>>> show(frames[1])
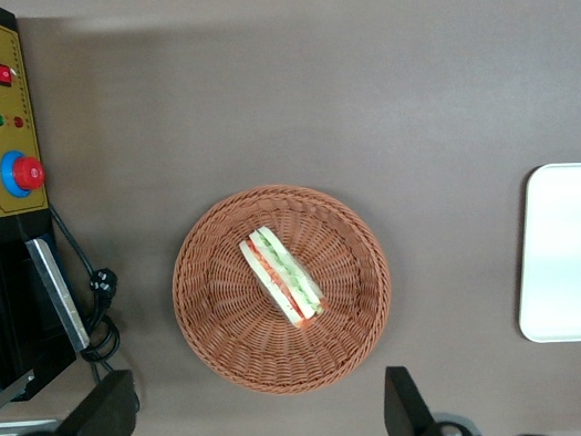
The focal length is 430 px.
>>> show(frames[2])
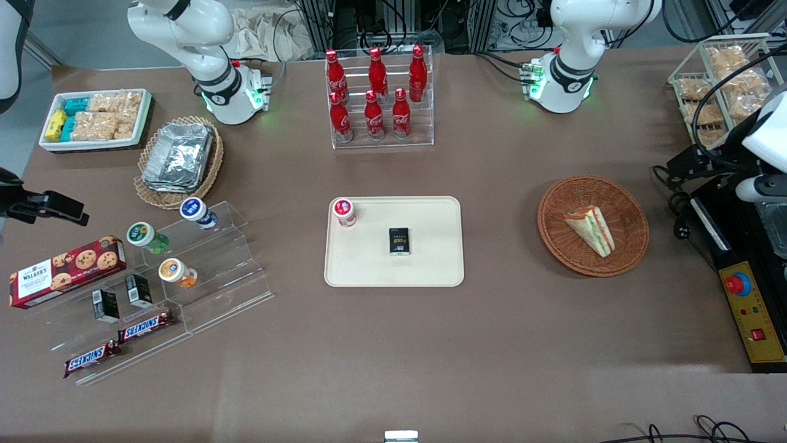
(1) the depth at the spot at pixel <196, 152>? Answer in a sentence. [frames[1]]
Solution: Measured from the camera, the spot at pixel <196, 152> is 61.0 cm away.
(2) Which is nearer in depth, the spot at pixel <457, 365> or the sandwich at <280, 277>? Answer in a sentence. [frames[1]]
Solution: Of the spot at pixel <457, 365> and the sandwich at <280, 277>, the camera is closer to the sandwich at <280, 277>.
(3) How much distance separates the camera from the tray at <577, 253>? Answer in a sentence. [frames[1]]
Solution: The z-distance from the camera to the tray at <577, 253> is 59.8 cm.
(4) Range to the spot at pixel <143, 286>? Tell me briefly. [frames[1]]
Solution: The depth of the spot at pixel <143, 286> is 64.2 cm.
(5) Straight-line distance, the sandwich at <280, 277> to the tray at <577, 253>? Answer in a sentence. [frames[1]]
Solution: Taking depth into account, the sandwich at <280, 277> and the tray at <577, 253> are 43.5 cm apart.
